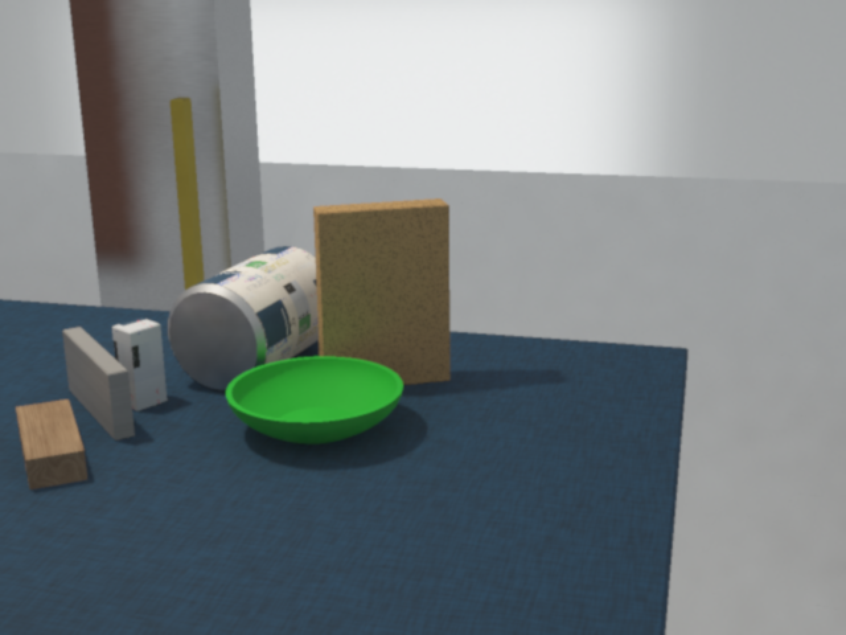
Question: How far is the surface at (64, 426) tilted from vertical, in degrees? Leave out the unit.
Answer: 90

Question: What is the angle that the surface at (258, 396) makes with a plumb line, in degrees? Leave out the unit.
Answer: 48

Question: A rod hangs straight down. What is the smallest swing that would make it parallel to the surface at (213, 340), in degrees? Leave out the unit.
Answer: 0

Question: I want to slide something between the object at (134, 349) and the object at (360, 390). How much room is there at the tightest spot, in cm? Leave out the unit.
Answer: 6

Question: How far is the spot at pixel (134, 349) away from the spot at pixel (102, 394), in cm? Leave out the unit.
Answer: 4

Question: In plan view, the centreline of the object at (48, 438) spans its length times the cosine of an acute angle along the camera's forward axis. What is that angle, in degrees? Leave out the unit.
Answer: 22

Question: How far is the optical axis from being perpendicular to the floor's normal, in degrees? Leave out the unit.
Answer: 18

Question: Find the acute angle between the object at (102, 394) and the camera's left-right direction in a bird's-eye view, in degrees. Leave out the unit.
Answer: 58

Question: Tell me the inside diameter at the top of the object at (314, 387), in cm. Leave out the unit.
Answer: 10

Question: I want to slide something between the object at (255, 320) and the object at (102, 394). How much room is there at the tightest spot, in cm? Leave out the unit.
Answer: 5

